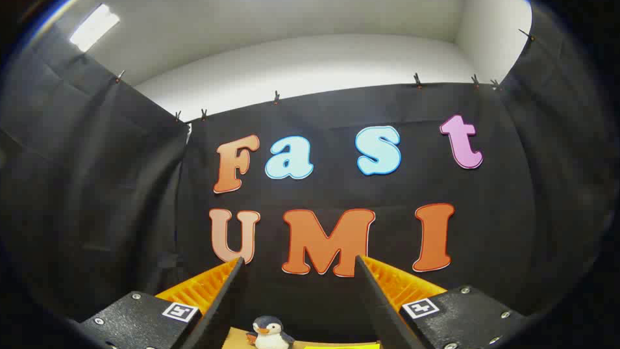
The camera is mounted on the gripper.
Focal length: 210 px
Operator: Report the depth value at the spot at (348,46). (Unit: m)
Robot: 1.189
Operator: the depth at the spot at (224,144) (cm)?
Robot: 110.4
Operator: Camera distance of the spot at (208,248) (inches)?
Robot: 36.7
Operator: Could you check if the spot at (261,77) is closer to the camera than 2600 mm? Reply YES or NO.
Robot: YES
